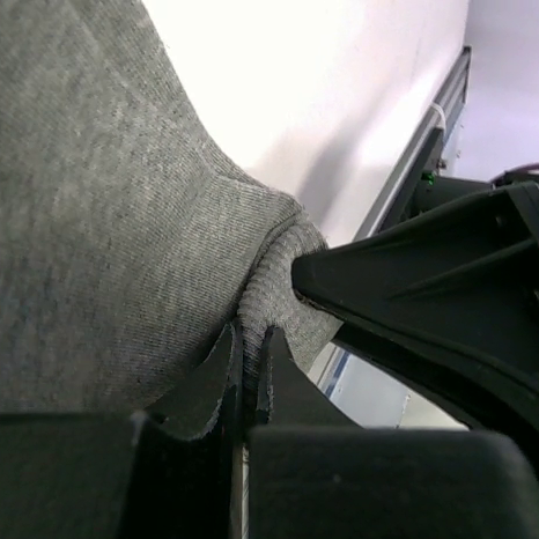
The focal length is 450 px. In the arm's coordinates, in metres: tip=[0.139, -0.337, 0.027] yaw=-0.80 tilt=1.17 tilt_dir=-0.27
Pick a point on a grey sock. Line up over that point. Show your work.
Grey sock: at (89, 242)
Spot straight below the gripper: (259, 334)
Offset right in the picture ≈ -0.049 m
Offset up in the picture ≈ 0.044 m
Picture right, in the arm's axes = (cos(yaw), sin(yaw)) = (cos(-0.80), sin(-0.80)) = (0.697, -0.717)
Picture up, in the arm's axes = (-sin(yaw), cos(yaw)) = (0.717, 0.697)
Move = offset right × picture right + offset up × picture up = -0.049 × (0.697, -0.717) + 0.044 × (0.717, 0.697) = (-0.003, 0.066) m
New position = tip + move = (0.139, -0.337) + (-0.003, 0.066) = (0.136, -0.271) m
Length of the move = √((-0.003)² + 0.066²) = 0.066 m
Lined up before the move (within 0.02 m)? 0.066 ≥ 0.02, so no
